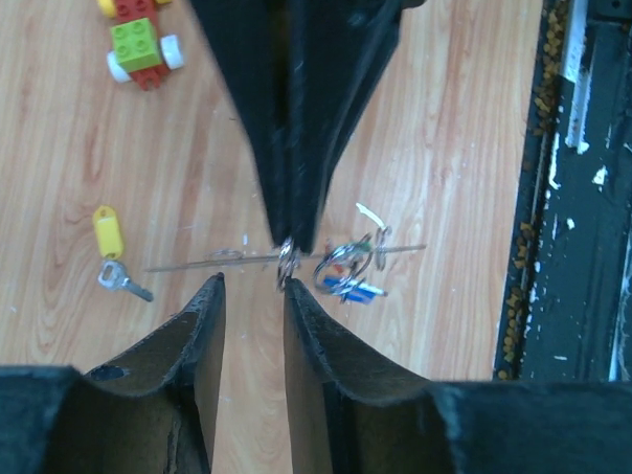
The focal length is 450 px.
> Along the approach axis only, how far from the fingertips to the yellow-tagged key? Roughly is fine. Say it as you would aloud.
seventeen centimetres
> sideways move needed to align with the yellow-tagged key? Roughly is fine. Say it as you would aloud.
thirteen centimetres left
